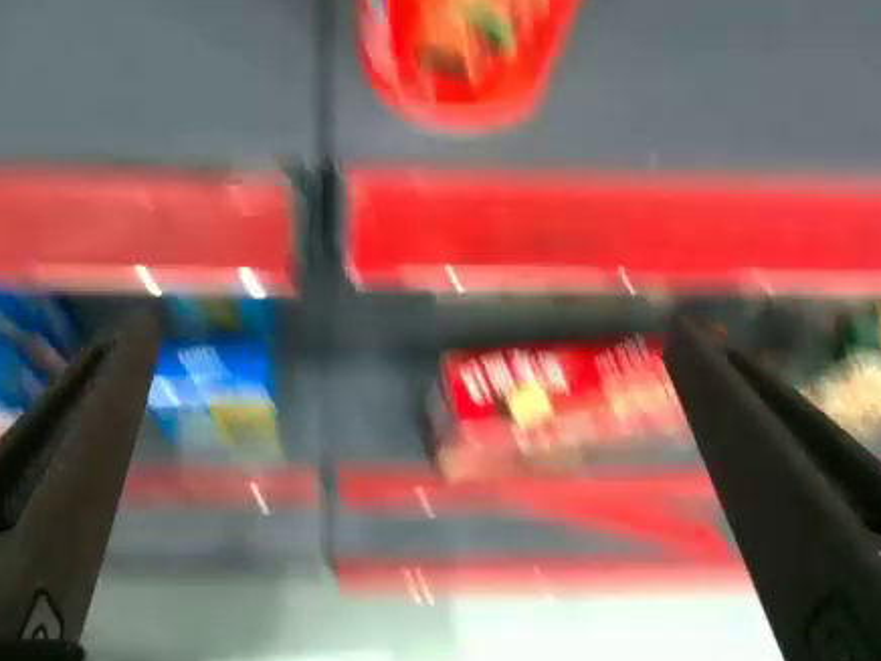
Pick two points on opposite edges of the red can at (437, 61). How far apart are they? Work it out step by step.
Actual size ≈ 6.2 cm
Opposite edges: (362, 61), (556, 61)
Size in pixels = 556 − 362 = 194 px
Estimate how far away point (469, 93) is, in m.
0.206
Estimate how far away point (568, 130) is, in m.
0.222
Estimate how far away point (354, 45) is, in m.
0.236
